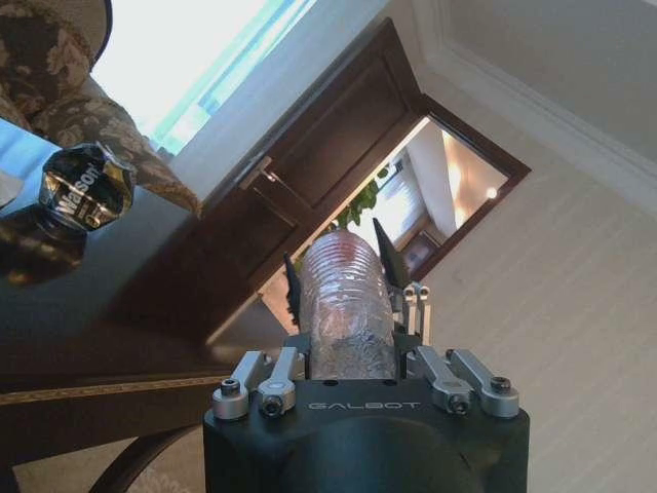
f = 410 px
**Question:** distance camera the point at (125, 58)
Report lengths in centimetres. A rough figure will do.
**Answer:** Approximately 238 cm.

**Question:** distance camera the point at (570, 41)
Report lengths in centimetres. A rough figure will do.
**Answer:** Approximately 202 cm.

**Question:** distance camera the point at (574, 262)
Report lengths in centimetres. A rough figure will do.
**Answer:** Approximately 225 cm.

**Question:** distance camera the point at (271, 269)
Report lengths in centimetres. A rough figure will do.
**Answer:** Approximately 291 cm.

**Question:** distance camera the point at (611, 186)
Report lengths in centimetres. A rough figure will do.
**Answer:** Approximately 228 cm.

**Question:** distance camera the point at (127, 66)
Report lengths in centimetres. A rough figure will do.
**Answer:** Approximately 242 cm.

